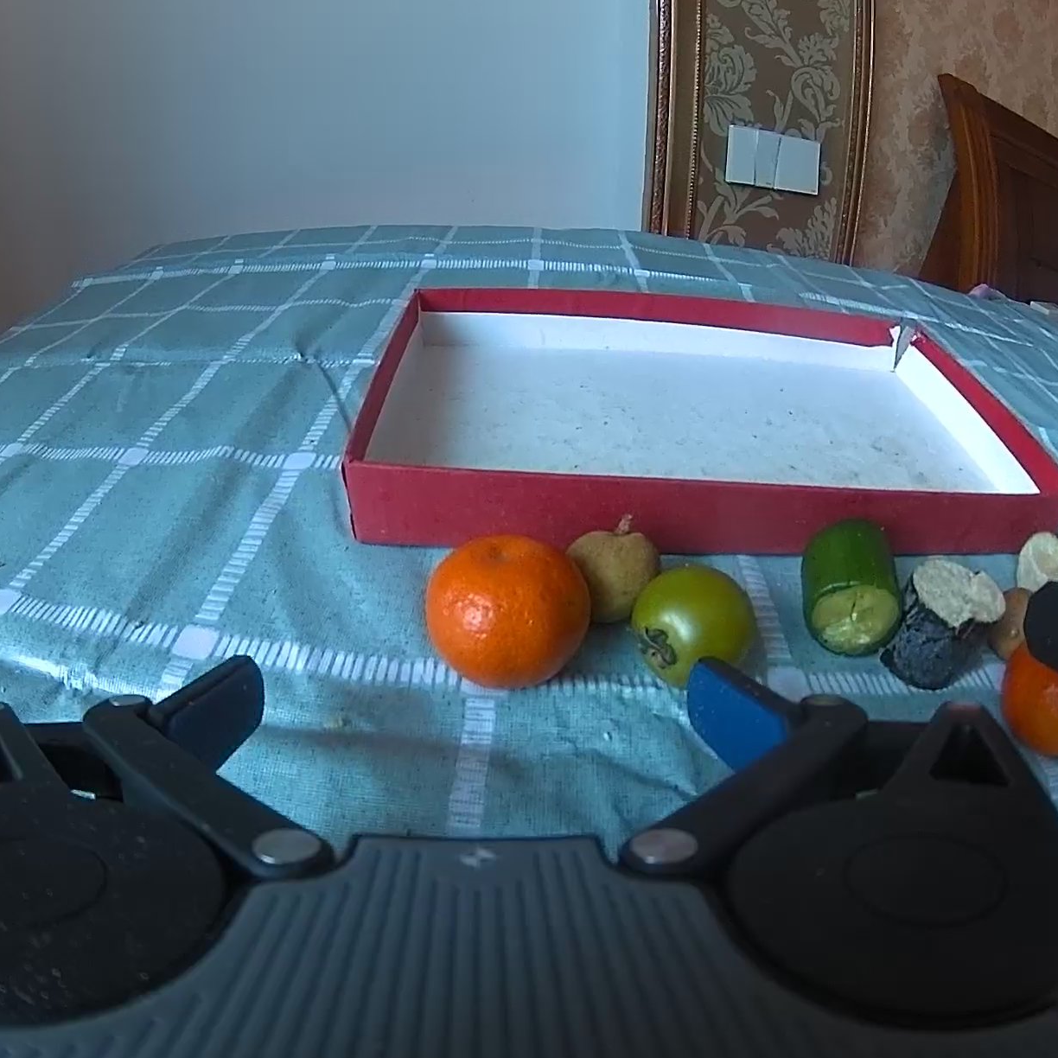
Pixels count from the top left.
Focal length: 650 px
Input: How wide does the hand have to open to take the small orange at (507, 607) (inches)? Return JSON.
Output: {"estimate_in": 1.7}
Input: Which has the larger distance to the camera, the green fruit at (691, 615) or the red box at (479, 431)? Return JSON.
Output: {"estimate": "red box"}
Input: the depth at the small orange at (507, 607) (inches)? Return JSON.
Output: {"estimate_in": 6.2}
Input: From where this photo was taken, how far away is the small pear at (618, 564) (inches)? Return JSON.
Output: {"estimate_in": 7.2}
